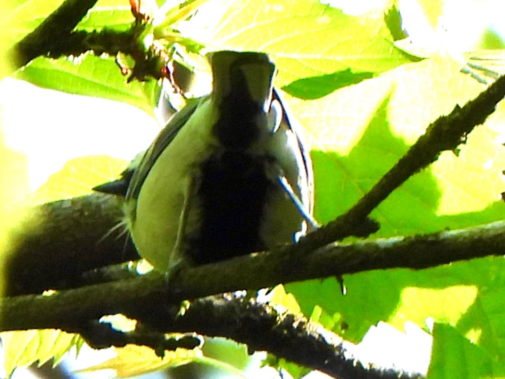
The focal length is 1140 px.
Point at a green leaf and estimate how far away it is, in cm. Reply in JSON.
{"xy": [90, 80], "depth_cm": 43.8}
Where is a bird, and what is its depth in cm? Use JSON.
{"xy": [221, 173], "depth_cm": 40.7}
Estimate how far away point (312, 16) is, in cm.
38.7
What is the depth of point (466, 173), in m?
0.443
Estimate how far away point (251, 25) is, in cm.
39.2
